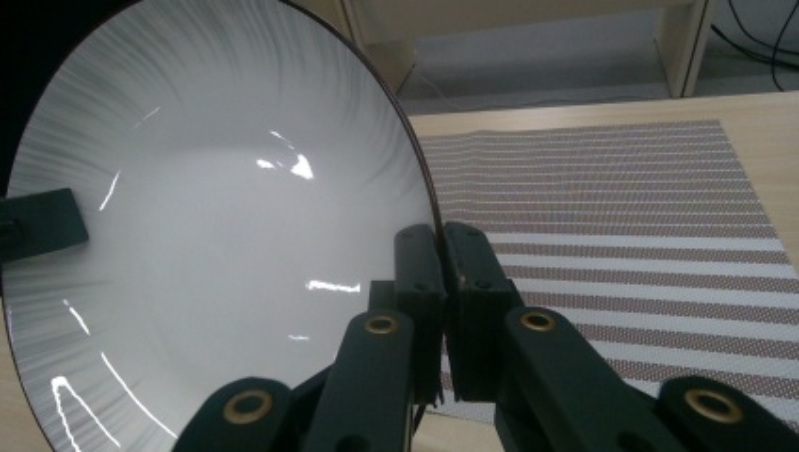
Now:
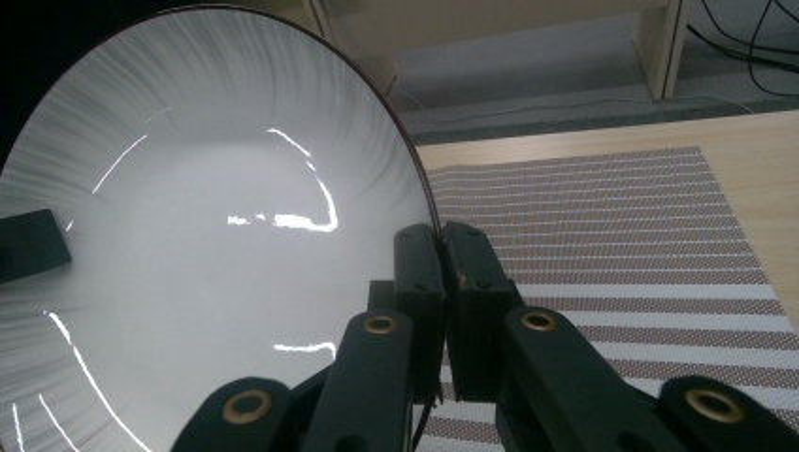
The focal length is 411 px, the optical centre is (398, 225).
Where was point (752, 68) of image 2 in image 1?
[775, 71]
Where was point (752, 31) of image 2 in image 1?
[777, 34]
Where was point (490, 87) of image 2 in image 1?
[509, 79]
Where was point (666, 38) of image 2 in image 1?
[689, 36]
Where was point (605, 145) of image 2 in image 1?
[628, 117]
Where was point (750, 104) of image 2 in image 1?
hidden
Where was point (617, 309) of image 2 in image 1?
[632, 257]
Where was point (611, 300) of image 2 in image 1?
[627, 249]
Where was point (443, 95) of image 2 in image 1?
[461, 84]
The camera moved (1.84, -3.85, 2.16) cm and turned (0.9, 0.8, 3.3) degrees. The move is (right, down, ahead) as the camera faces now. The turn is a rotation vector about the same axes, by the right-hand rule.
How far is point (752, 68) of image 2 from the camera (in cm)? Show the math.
Match in image 1: (775, 71)
Lens distortion: small
Without the rotation = (775, 71) rotated by (-0.9, -0.8, -3.3) degrees = (753, 59)
Shift in y = 59 − 68 = -9 px, too small to triangulate
Depth by eye ≈ 141.7 cm
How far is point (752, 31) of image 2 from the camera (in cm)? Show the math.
Match in image 1: (777, 34)
Lens distortion: small
Without the rotation = (777, 34) rotated by (-0.9, -0.8, -3.3) degrees = (753, 23)
Shift in y = 23 − 31 = -8 px, too small to triangulate
Depth by eye ≈ 155.4 cm
